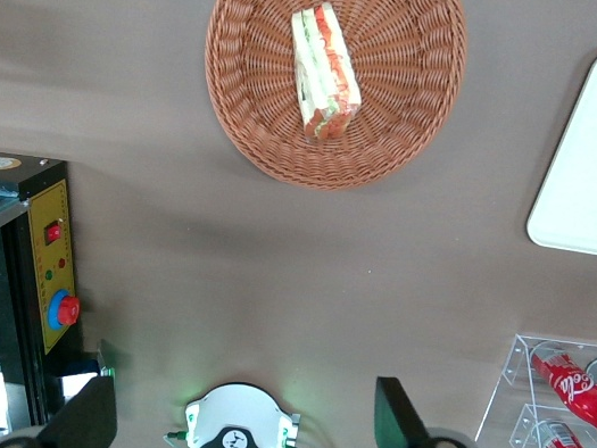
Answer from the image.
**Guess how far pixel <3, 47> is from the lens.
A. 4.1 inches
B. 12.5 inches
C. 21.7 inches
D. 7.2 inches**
C

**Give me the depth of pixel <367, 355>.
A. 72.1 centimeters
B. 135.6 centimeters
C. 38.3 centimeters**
A

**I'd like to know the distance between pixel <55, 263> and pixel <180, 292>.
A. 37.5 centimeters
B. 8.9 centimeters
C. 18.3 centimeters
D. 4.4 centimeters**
C

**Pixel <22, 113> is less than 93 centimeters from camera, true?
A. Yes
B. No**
A

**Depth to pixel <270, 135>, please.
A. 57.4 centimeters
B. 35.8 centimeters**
A

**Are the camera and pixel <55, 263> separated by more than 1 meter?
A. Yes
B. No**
B

